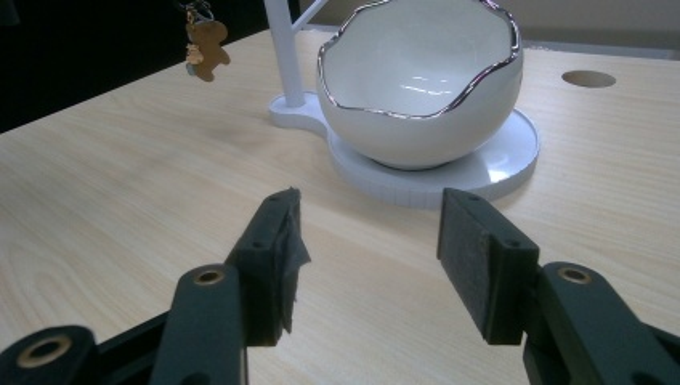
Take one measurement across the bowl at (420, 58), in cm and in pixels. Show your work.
True size: about 12.4 cm
Edge pixels: (316, 85), (520, 85)
Size in the image = 520 - 316 = 204 px
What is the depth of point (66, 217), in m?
0.270
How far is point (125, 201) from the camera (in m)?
0.278
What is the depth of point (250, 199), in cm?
26.4
